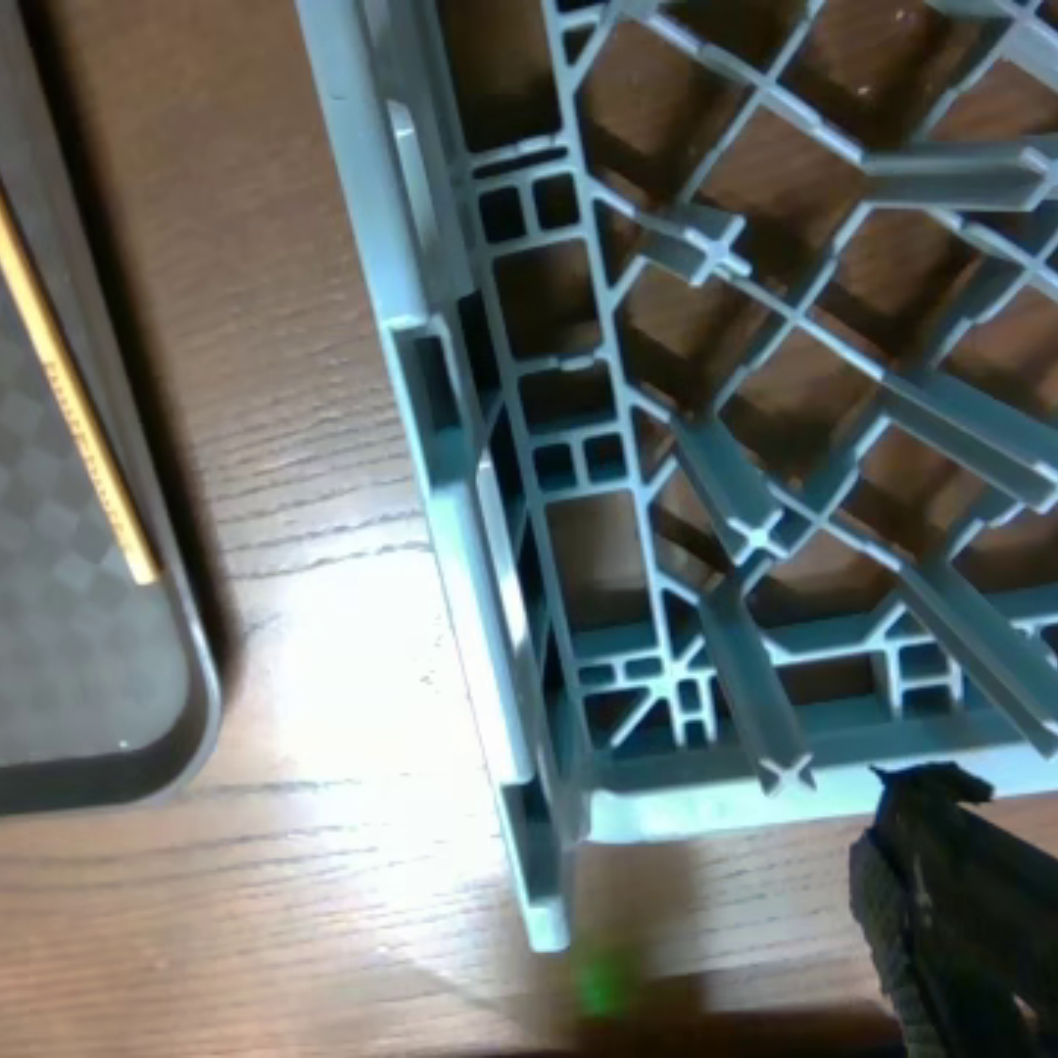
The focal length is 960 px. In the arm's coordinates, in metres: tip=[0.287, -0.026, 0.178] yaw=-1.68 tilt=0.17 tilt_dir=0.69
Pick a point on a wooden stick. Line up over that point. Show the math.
Wooden stick: at (16, 260)
Going straight down, the gripper lands at: (456, 566)
Error right in the picture ≈ -0.133 m
Error up in the picture ≈ 0.051 m
Picture right, in the arm's axes = (cos(yaw), sin(yaw)) = (cos(-1.68), sin(-1.68)) = (-0.109, -0.994)
Picture up, in the arm's axes = (-sin(yaw), cos(yaw)) = (0.994, -0.109)
Move = error right × picture right + error up × picture up = -0.133 × (-0.109, -0.994) + 0.051 × (0.994, -0.109) = (0.065, 0.127) m
Goal = tip + move = (0.287, -0.026) + (0.065, 0.127) = (0.352, 0.101) m
Length of the move = √(0.065² + 0.127²) = 0.143 m
Lined up before the move (within 0.02 m)? 0.143 ≥ 0.02, so no
